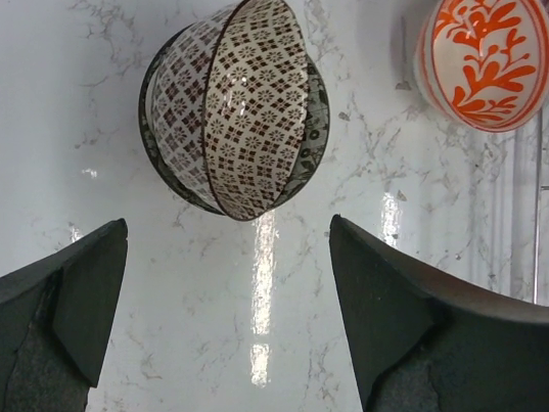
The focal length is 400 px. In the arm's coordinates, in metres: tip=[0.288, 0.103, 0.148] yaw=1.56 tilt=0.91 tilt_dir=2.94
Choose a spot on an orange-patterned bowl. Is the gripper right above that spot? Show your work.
Orange-patterned bowl: pixel (484, 69)
Going straight down, the gripper lands at: (183, 204)
Gap right in the picture ≈ 0.248 m
Gap up in the picture ≈ 0.108 m
Picture right, in the arm's axes = (cos(yaw), sin(yaw)) = (cos(1.56), sin(1.56)) = (0.011, 1.000)
Picture up, in the arm's axes = (-sin(yaw), cos(yaw)) = (-1.000, 0.011)
Move = gap right · picture right + gap up · picture up = 0.248 · (0.011, 1.000) + 0.108 · (-1.000, 0.011) = (-0.105, 0.249) m
Target = tip + move = (0.288, 0.103) + (-0.105, 0.249) = (0.183, 0.352) m
Length of the move = √((-0.105)² + 0.249²) = 0.270 m
Lined up (within 0.02 m)? 0.270 ≥ 0.02, so no
